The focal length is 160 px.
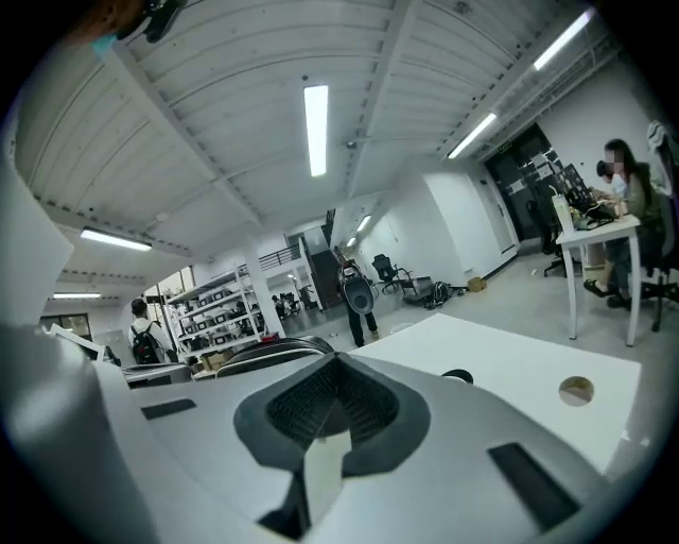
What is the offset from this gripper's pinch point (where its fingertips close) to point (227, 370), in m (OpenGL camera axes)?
(-0.183, -0.108, -0.110)

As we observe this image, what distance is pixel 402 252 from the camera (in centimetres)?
394.6

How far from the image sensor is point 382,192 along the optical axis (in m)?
3.286

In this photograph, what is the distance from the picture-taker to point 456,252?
2.411 meters

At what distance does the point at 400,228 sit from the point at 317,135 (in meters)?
2.990

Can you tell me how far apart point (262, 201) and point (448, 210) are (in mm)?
3298

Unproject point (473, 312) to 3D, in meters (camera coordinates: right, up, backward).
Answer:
(1.748, -0.480, -1.692)

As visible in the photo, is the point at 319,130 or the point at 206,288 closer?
the point at 319,130

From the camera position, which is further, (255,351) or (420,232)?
(420,232)

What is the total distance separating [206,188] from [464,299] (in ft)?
13.162

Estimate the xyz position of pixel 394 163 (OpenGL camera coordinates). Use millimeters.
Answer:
(1036, 2128, -2563)

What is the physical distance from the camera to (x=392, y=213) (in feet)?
12.222

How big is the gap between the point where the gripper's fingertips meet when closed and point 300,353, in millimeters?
145

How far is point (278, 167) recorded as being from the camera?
188.3 cm

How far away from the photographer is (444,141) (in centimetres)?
213.0

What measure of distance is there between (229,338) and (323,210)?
3.128m

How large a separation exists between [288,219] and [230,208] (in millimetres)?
1082

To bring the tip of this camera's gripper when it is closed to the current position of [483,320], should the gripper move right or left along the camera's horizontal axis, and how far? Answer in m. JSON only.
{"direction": "right", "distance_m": 1.666}

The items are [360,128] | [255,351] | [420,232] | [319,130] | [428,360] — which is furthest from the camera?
[420,232]

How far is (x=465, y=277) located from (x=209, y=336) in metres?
4.890

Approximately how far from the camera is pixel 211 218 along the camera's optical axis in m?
2.231

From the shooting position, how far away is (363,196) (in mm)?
3197

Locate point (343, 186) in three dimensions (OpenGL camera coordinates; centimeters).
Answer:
(8.0, 178.1, -293.8)

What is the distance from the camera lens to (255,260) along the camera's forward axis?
9.499ft

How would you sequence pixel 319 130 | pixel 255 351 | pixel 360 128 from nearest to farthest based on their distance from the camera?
pixel 255 351
pixel 319 130
pixel 360 128

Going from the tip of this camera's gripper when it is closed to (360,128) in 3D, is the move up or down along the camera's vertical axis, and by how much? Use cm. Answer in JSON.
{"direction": "up", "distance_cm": 195.3}

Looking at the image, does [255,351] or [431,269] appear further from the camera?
[431,269]
